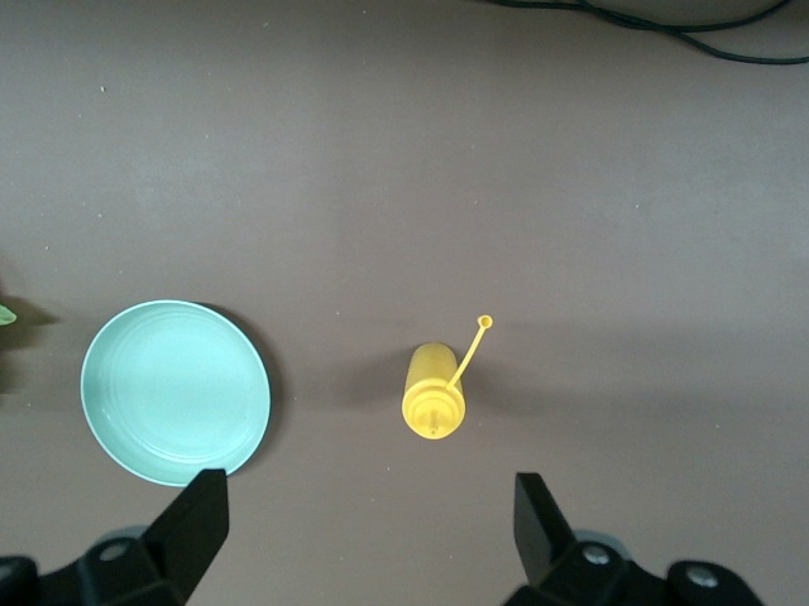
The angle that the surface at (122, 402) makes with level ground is 11°.
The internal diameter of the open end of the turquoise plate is 0.187m.
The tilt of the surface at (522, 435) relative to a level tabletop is 0°.
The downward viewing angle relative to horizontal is 82°.
